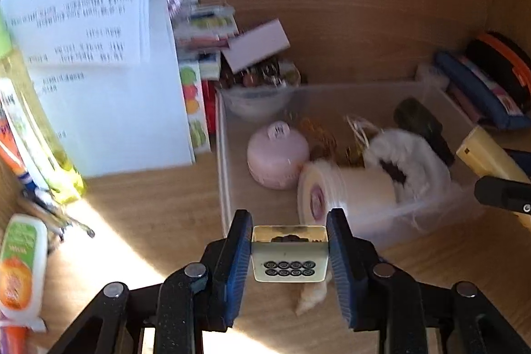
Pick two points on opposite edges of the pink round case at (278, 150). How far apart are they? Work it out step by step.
Actual size ≈ 6.3 cm
Edges: (260, 184), (291, 126)
Size in pixels = √((291 − 260)² + (184 − 126)²) = 66 px
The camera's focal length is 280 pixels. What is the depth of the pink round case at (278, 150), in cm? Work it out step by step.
Depth = focal length × actual size / size in pixels = 280 × 6.3 / 66 = 26.7 cm
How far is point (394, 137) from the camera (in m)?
0.246
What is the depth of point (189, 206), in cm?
25.2
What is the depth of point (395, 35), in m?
0.409
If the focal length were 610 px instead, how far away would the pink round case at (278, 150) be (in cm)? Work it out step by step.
Depth = focal length × actual size / size in pixels = 610 × 6.3 / 66 = 58.2 cm
